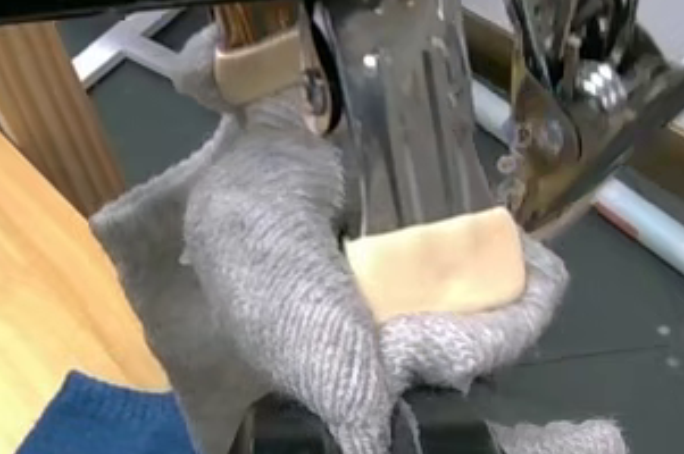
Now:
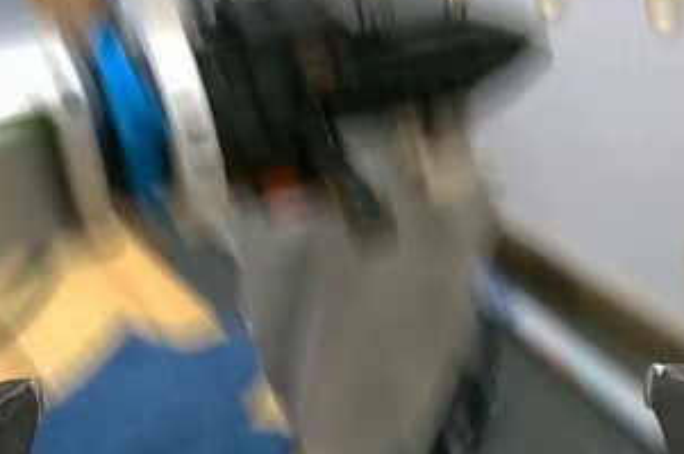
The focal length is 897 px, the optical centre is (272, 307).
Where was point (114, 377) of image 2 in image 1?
[60, 447]
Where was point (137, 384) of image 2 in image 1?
out of view
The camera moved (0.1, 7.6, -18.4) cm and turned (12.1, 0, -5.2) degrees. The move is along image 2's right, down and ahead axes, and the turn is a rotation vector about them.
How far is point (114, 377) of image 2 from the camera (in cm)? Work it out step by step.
Same point in image 1: (60, 447)
Lens distortion: small
Corrected for the turn = (60, 447) rotated by (-12.1, 0, 5.2) degrees = (27, 629)
Shift in y = 629 - 377 = 252 px
Pixels from centre = 629 - 307 = 322 px
Depth = (focal length × move down - pixels from centre × move ahead) / shift = (897 × 7.6 - 322 × (-18.4)) / 252 = (6817.2 - (-5924.8)) / 252 = 12742 / 252 = 50.6 cm
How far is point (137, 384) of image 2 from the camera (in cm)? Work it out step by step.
Same point in image 1: out of view, so can't triangulate
Estimated depth ≈ 50.0 cm
